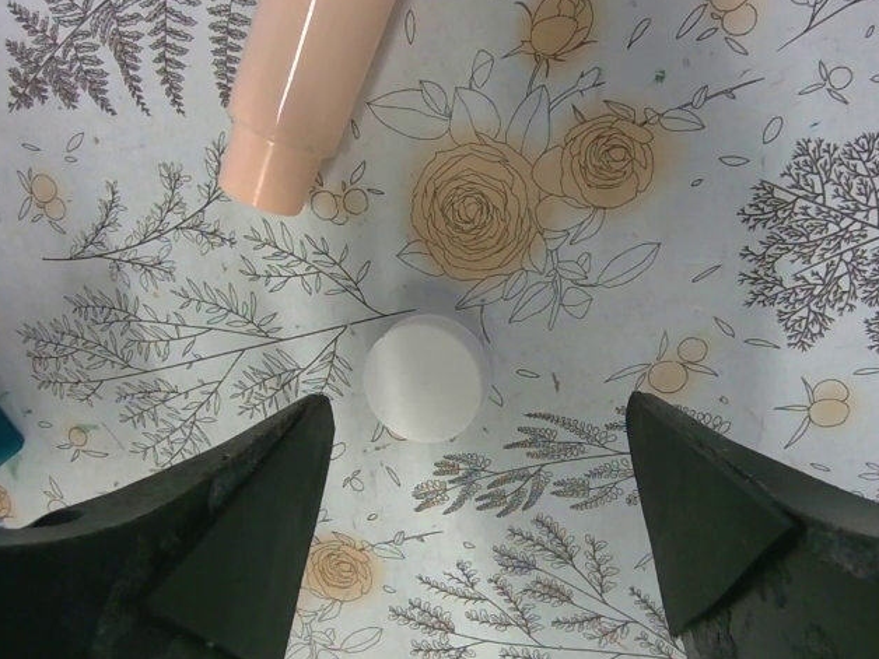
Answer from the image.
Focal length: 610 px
<question>What distance along the pointing axis separates the jaws from the bottle near <317, 30>?</question>
<answer>7.3 cm</answer>
<question>Which way to the bottle near <317, 30> from the tool tip, left or right?</question>
<answer>left</answer>
<question>from the fingertips, is the cap near <268, 172> under 10 cm away
Reply YES or NO.</question>
<answer>YES</answer>
